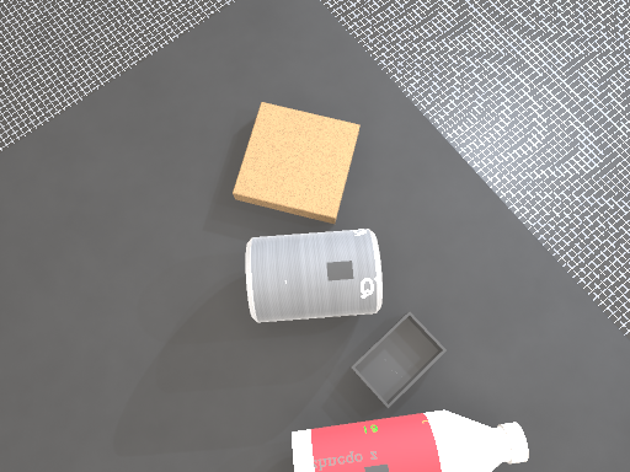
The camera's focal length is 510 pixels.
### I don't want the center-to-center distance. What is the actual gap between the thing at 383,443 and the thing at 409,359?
0.8cm

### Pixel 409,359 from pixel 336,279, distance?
11.5cm

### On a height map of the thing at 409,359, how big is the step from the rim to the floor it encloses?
1.7cm

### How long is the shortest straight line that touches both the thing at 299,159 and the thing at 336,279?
2.0cm

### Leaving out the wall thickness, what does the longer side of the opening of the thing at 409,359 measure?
6.7cm

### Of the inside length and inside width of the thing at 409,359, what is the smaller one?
4.1cm

